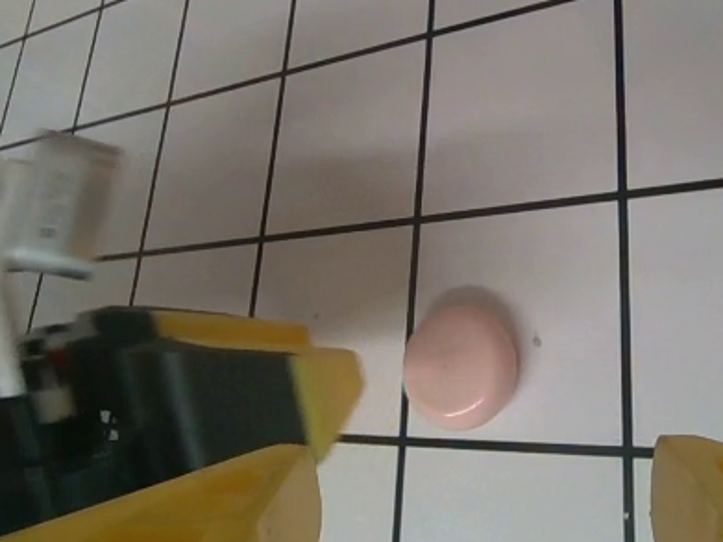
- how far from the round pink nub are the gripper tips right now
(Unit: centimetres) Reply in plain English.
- Around 20.1 centimetres, I'd say.
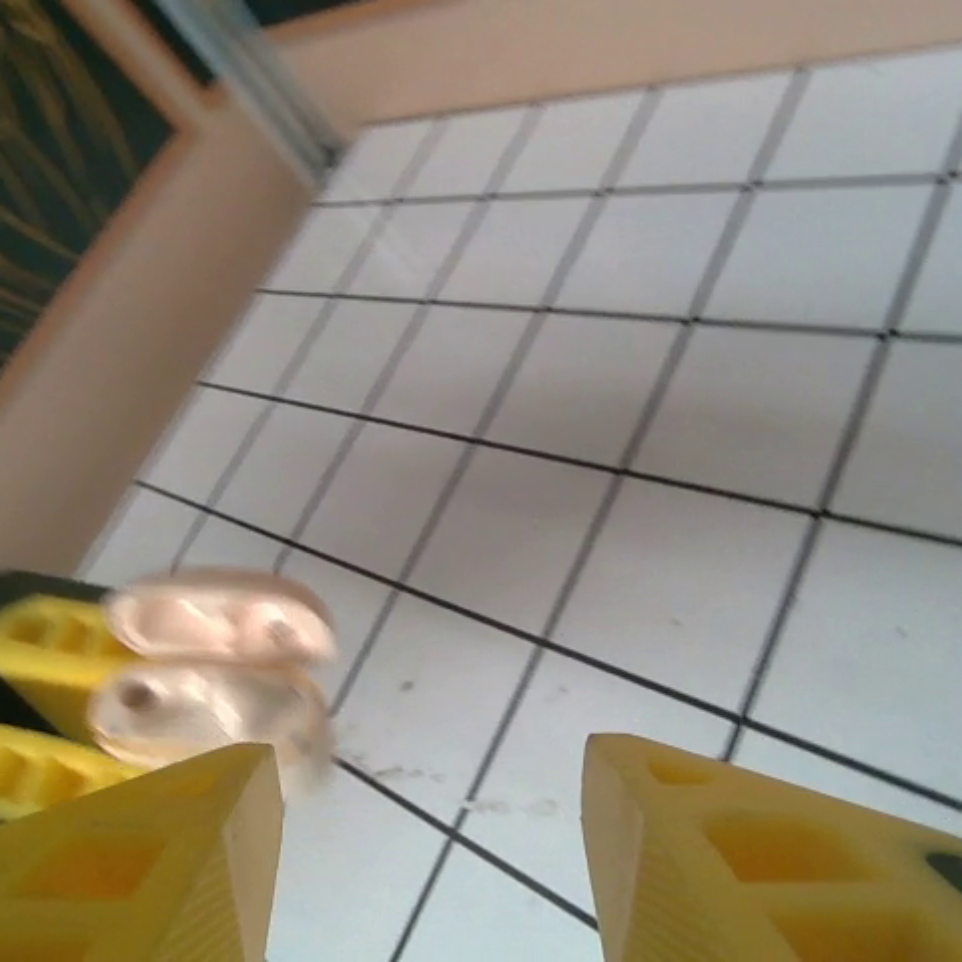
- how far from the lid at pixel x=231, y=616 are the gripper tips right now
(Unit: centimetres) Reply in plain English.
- Around 9.7 centimetres, I'd say.
